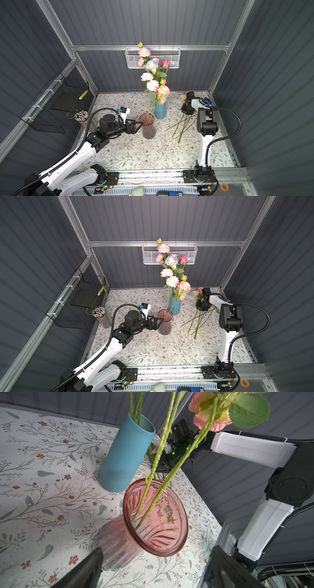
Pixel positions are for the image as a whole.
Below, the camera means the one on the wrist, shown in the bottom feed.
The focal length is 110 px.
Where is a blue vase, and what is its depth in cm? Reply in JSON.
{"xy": [125, 451], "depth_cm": 25.8}
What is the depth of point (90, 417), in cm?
48.2
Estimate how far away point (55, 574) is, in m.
0.208
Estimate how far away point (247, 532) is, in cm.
33.9
